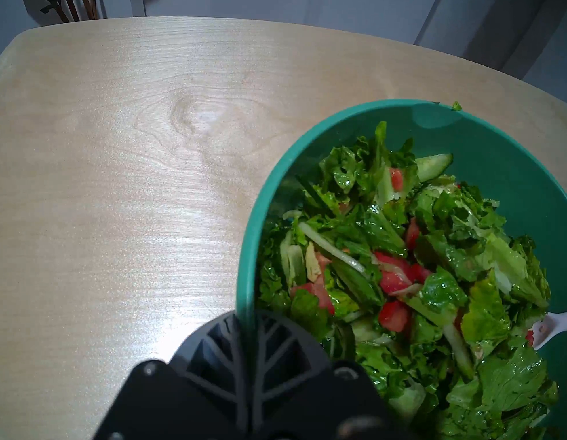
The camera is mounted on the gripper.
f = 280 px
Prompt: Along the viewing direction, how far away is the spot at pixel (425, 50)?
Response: around 37.5 centimetres

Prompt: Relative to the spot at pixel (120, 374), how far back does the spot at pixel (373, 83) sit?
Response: around 16.7 centimetres

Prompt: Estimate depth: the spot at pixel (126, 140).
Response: around 21.7 centimetres

